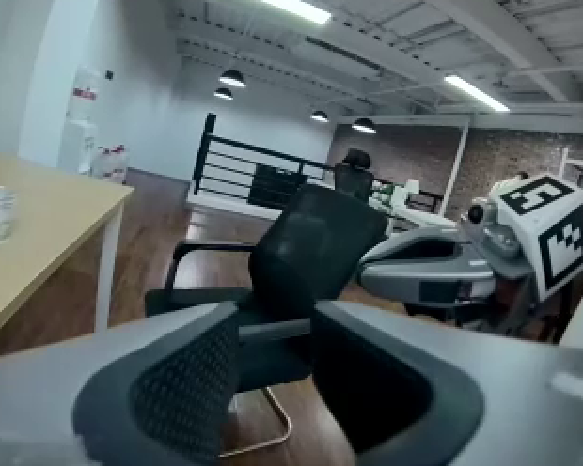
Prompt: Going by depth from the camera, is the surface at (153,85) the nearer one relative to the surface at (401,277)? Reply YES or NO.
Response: NO.

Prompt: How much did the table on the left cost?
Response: Can't tell from the photo

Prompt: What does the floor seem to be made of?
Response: Wood

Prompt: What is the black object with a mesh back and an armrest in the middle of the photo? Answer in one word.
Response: Chair

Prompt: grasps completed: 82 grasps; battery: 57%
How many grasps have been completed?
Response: 82 grasps

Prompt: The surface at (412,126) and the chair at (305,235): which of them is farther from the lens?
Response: The surface at (412,126).

